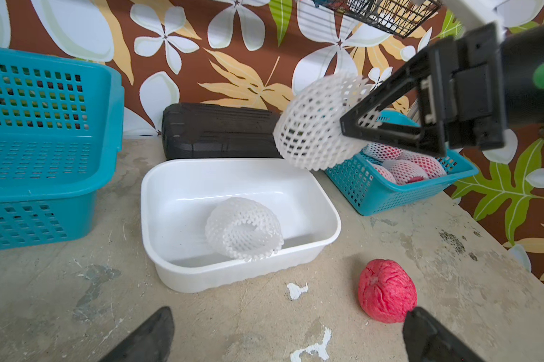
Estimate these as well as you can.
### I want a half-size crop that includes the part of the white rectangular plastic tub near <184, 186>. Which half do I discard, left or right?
right

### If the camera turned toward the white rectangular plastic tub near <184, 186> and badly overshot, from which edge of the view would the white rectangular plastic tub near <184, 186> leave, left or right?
right

